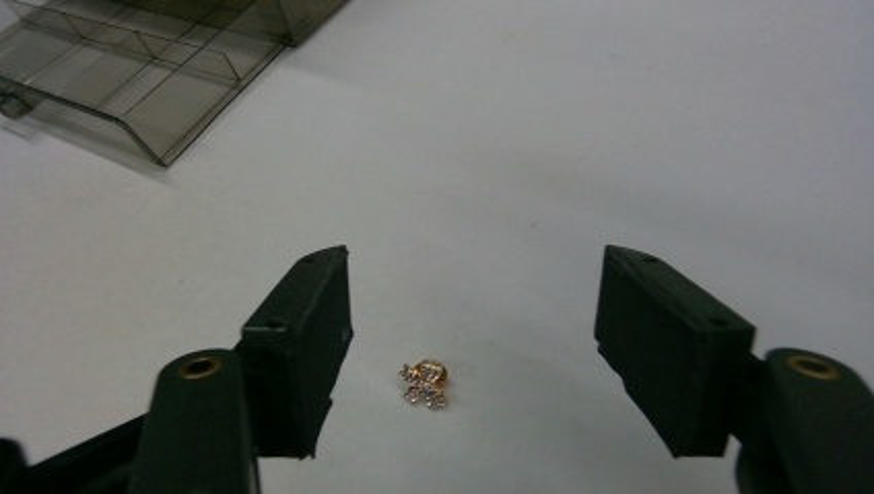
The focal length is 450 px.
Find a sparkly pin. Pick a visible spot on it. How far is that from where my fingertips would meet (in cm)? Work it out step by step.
Where the fingertips would meet: pixel (471, 272), depth ~ 11.2 cm
Sparkly pin: pixel (425, 375), depth ~ 14.4 cm
Forward = object depth - fingertip depth = 14.4 - 11.2 = 3.2 cm
Right of the fingertips ~ -1.2 cm
Down from the fingertips ~ 3.5 cm
Straight-line distance = sqrt(forward**2 + right**2 + down**2) = sqrt(3.2**2 + (-1.2)**2 + 3.5**2) = 4.9 cm
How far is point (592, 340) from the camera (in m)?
0.148
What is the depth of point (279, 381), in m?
0.067
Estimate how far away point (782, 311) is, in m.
0.146
